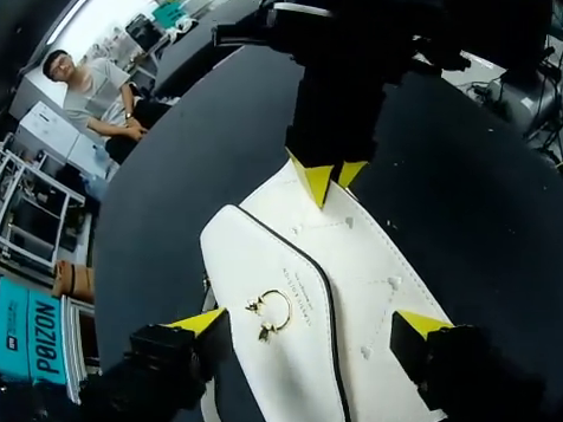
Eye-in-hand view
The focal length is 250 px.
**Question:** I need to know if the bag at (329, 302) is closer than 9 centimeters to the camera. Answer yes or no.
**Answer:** no

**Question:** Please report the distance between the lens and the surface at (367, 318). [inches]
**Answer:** 4.8 inches, roughly.

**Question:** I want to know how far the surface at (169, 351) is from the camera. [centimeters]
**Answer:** About 6.4 centimeters.

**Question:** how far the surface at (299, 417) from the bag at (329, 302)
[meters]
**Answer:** The distance is about 0.074 meters.

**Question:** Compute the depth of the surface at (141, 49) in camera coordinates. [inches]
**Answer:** The surface at (141, 49) sits about 119.3 inches away.

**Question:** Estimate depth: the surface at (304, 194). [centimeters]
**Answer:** 17.9 centimeters or so.

